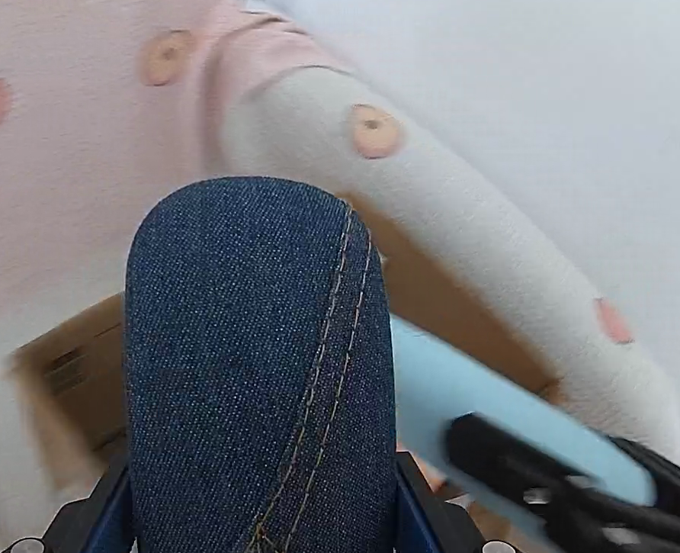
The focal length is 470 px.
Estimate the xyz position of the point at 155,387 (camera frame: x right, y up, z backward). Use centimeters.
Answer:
(-3.9, -2.3, -9.3)

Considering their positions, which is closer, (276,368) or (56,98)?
(276,368)

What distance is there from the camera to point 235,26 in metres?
0.443

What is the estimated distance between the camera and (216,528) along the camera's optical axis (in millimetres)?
85

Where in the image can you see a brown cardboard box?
(73, 381)

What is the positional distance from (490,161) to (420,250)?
158 mm

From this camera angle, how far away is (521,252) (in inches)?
15.29

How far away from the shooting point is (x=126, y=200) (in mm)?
465

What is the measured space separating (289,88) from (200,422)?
43.2 cm

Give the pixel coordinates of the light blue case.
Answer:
(508, 427)

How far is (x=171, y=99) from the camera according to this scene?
1.493 feet

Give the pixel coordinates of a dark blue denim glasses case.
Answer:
(261, 442)

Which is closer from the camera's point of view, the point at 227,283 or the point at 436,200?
the point at 227,283

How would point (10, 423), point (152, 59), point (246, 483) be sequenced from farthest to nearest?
point (152, 59)
point (10, 423)
point (246, 483)

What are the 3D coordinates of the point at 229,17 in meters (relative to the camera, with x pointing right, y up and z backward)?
(-0.105, 0.281, -0.439)

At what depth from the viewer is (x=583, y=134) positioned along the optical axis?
404 millimetres

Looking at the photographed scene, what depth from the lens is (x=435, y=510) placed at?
9.1 centimetres

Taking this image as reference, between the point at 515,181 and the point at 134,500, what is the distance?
1.502ft

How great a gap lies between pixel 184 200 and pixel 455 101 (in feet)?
1.447

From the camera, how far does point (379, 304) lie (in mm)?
112
